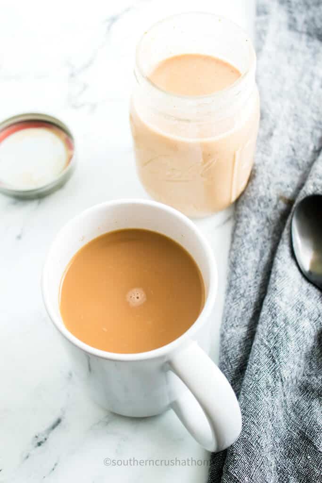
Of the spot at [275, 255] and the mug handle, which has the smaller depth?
mug handle

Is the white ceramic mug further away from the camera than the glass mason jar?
No.

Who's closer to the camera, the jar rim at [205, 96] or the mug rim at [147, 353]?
mug rim

